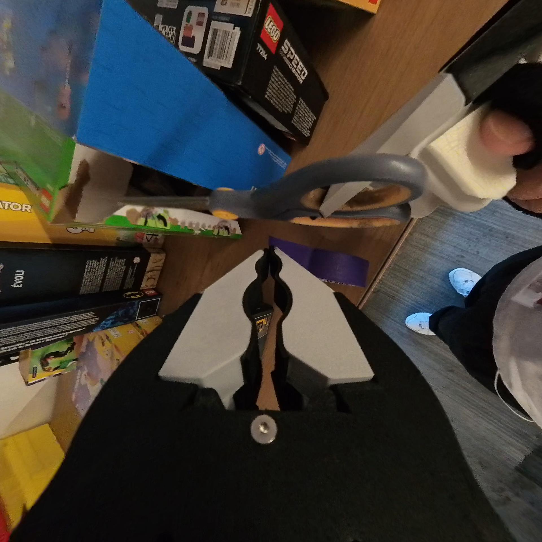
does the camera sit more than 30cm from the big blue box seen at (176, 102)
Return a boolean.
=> false
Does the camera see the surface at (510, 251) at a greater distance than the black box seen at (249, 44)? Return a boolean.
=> true
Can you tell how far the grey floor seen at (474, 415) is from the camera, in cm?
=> Roughly 115cm.
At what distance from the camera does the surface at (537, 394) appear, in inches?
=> 11in.
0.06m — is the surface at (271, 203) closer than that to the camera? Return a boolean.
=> false
